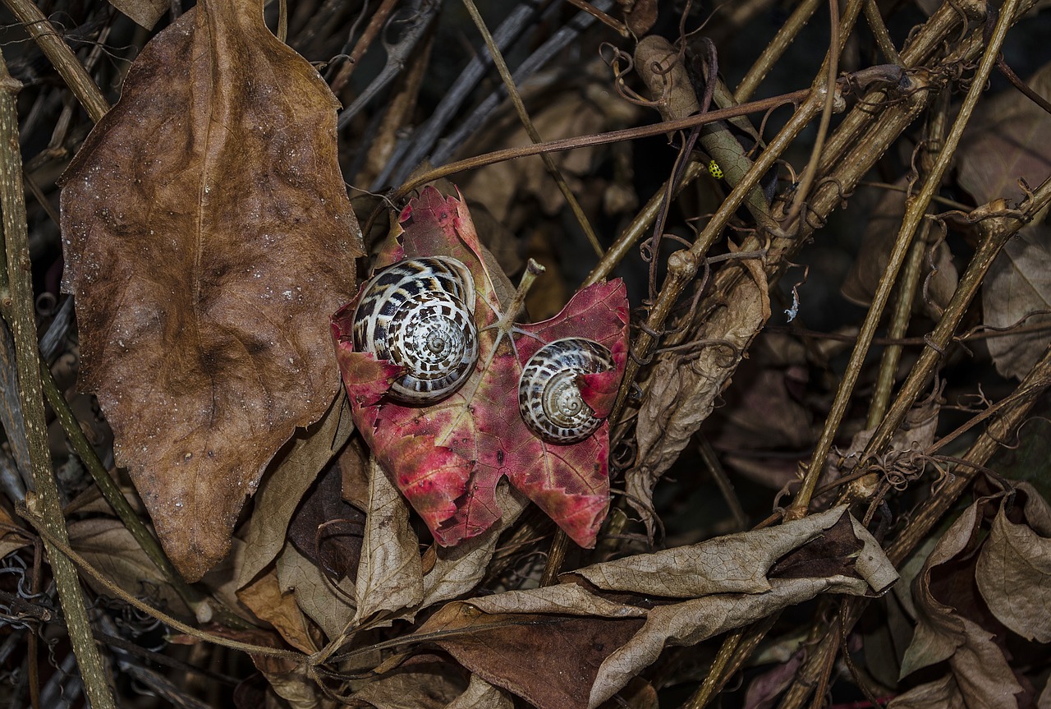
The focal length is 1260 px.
Query: What distance is there between the red maple leaf at (487, 402) and the crumpled brown leaf at (649, 608)? Round it.
Result: The crumpled brown leaf at (649, 608) lies at a distance from the red maple leaf at (487, 402) of about 3 cm.
Query: open gripper how much for the red maple leaf at (487, 402)? Round it.
Result: A grasp on the red maple leaf at (487, 402) requires a jaw opening of about 4 cm.
